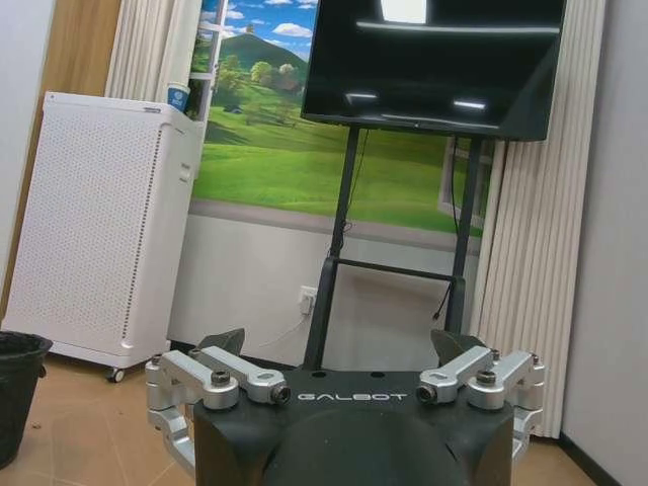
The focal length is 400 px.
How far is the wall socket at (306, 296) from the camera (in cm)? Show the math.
Physical size ≈ 13.5 cm
Endpoints: (303, 315), (309, 286)
Apparent size = sqrt((309 - 303)^2 + (315 - 286)^2) = 30 px
Depth = focal length * physical size / apparent size = 400 * 13.5 / 30 = 180.0 cm
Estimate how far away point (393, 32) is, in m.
1.599
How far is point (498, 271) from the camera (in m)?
1.580
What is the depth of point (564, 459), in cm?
142.0
